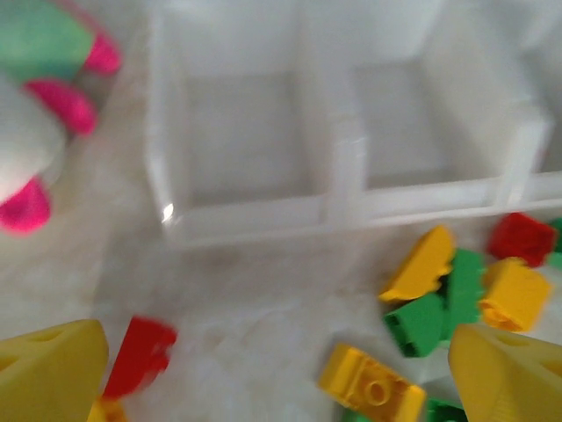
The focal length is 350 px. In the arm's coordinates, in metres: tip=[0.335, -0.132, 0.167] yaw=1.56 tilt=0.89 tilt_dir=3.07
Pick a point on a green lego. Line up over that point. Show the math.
Green lego: pixel (416, 323)
Going straight down, the gripper lands at: (259, 359)
Offset right in the image: about 0.097 m
Offset up in the image: about 0.021 m
Image right, in the arm's axes = (cos(yaw), sin(yaw)) = (cos(1.56), sin(1.56)) = (0.011, 1.000)
Image up, in the arm's axes = (-sin(yaw), cos(yaw)) = (-1.000, 0.011)
Move = offset right * image right + offset up * image up = 0.097 * (0.011, 1.000) + 0.021 * (-1.000, 0.011) = (-0.020, 0.097) m
Target = tip + move = (0.335, -0.132) + (-0.020, 0.097) = (0.315, -0.035) m
Distance to move = sqrt((-0.020)^2 + 0.097^2) = 0.099 m
Lined up to begin with (within 0.02 m)? 0.099 >= 0.02, so no
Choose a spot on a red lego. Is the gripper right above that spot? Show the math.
Red lego: pixel (143, 358)
Going straight down, the gripper lands at: (259, 359)
Offset right in the image: about -0.070 m
Offset up in the image: about -0.001 m
Image right, in the arm's axes = (cos(yaw), sin(yaw)) = (cos(1.56), sin(1.56)) = (0.011, 1.000)
Image up, in the arm's axes = (-sin(yaw), cos(yaw)) = (-1.000, 0.011)
Move = offset right * image right + offset up * image up = -0.070 * (0.011, 1.000) + (-0.001) * (-1.000, 0.011) = (0.000, -0.070) m
Target = tip + move = (0.335, -0.132) + (0.000, -0.070) = (0.335, -0.202) m
Distance to move = sqrt(0.000^2 + (-0.070)^2) = 0.070 m
Lined up (within 0.02 m)? 0.070 >= 0.02, so no
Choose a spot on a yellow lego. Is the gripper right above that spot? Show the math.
Yellow lego: pixel (518, 294)
Going straight down, the gripper lands at: (259, 359)
Offset right in the image: about 0.168 m
Offset up in the image: about 0.040 m
Image right, in the arm's axes = (cos(yaw), sin(yaw)) = (cos(1.56), sin(1.56)) = (0.011, 1.000)
Image up, in the arm's axes = (-sin(yaw), cos(yaw)) = (-1.000, 0.011)
Move = offset right * image right + offset up * image up = 0.168 * (0.011, 1.000) + 0.040 * (-1.000, 0.011) = (-0.038, 0.168) m
Target = tip + move = (0.335, -0.132) + (-0.038, 0.168) = (0.297, 0.036) m
Distance to move = sqrt((-0.038)^2 + 0.168^2) = 0.172 m
Lined up (within 0.02 m)? 0.172 >= 0.02, so no
